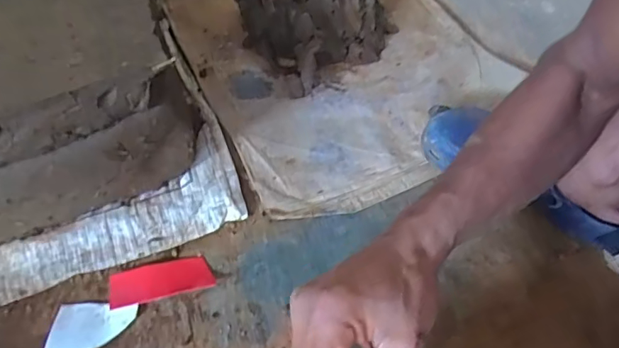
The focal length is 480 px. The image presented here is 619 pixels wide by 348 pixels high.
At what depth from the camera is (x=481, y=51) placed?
29.92 inches

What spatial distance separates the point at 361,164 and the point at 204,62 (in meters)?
0.313

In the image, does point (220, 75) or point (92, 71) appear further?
point (220, 75)

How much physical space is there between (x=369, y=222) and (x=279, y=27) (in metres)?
0.348

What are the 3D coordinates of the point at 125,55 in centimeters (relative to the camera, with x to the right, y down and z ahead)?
(-17.7, -11.4, 47.0)

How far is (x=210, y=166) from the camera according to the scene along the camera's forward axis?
0.626 m

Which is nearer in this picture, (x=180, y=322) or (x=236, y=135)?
(x=180, y=322)

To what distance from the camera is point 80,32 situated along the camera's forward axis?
0.474 m

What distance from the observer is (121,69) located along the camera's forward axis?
0.465 meters

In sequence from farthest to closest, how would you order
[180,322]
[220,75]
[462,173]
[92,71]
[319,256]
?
[220,75] → [319,256] → [180,322] → [92,71] → [462,173]

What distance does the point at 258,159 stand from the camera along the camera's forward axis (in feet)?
2.089

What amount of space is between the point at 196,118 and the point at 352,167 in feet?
0.747

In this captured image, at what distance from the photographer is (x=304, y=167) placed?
629mm

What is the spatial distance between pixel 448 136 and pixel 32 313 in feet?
1.628

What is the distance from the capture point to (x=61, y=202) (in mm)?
540

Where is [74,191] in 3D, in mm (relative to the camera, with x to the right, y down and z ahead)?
(-252, 19, 531)

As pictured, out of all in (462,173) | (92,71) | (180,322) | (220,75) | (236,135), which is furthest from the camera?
(220,75)

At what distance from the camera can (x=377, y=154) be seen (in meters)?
0.638

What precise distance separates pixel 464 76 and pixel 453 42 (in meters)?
0.094

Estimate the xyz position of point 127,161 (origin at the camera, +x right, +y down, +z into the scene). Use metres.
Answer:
(-0.197, -0.013, 0.533)

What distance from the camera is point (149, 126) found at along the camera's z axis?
0.523 metres

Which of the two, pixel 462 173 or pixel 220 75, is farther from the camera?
pixel 220 75

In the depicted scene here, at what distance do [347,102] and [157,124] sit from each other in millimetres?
284
